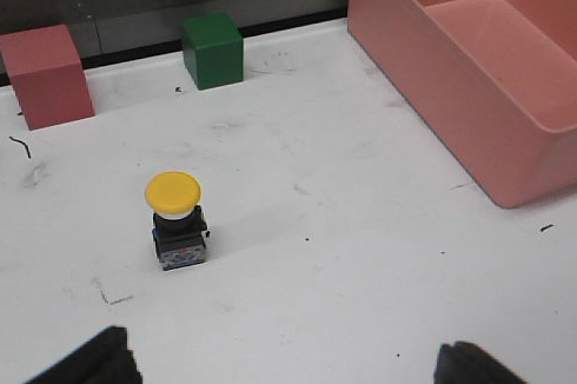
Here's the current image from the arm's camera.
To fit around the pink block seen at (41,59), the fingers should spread 57mm.
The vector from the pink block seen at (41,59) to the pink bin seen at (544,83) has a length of 500mm.
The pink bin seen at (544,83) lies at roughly 625mm from the camera.
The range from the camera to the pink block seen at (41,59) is 491mm.
